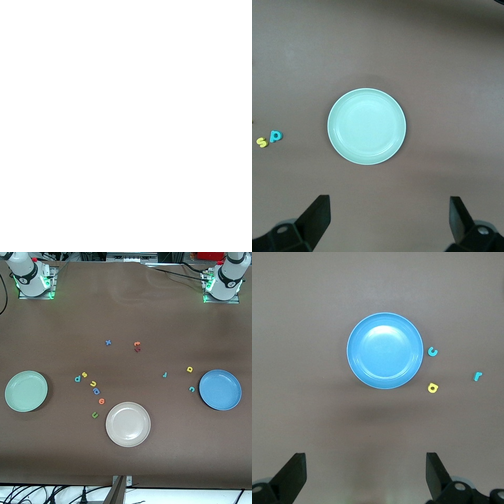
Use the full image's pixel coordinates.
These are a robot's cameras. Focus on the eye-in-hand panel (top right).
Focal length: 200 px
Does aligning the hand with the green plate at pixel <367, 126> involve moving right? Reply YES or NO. NO
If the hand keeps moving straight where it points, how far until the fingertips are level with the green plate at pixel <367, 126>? 38.2 centimeters
